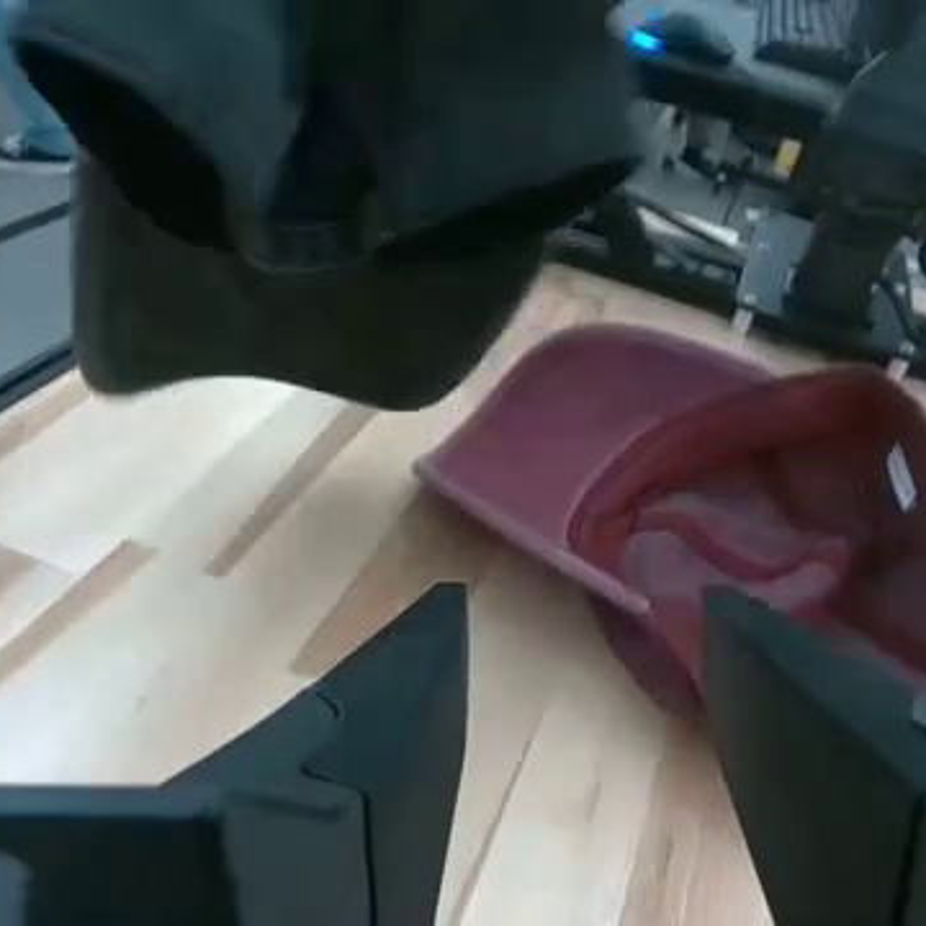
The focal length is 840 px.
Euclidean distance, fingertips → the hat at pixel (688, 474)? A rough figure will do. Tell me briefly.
29 cm, roughly.
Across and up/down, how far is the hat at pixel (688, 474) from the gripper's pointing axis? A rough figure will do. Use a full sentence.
It's 8 cm right and 9 cm down in the gripper's frame.
